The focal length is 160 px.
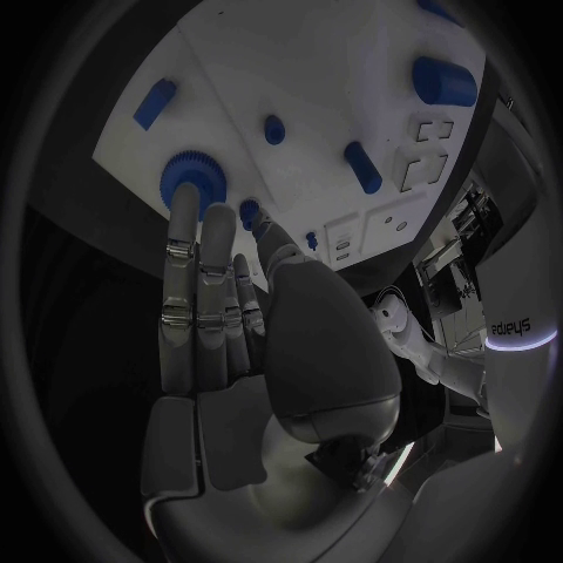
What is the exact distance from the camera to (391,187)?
0.533 ft

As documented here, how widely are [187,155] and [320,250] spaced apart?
0.756ft

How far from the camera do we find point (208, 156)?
0.107 m

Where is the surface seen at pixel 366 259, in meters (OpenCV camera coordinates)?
(0.214, -0.040, 0.343)

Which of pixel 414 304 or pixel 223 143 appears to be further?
pixel 414 304

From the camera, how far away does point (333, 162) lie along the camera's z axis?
120 mm

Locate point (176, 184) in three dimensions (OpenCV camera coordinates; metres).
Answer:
(-0.087, -0.066, 0.108)

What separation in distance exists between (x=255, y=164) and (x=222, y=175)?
3.1 centimetres

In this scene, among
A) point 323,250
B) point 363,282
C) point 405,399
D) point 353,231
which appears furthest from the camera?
point 405,399

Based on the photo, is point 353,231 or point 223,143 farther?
point 353,231

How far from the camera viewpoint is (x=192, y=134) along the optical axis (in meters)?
0.090

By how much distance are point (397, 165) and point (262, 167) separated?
0.152 meters

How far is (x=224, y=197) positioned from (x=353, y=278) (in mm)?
412

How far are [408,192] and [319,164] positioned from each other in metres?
0.167

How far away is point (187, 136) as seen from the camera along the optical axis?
0.090 meters

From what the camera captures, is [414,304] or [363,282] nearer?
[363,282]

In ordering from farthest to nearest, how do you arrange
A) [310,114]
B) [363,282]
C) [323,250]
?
[363,282] > [323,250] > [310,114]

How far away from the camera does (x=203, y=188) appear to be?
0.114 meters

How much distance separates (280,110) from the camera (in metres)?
0.082

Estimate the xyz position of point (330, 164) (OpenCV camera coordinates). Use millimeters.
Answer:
(47, -83, 121)

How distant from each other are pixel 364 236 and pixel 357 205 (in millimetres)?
71

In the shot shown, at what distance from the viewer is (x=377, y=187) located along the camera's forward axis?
98mm

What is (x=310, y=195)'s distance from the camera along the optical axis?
0.149m
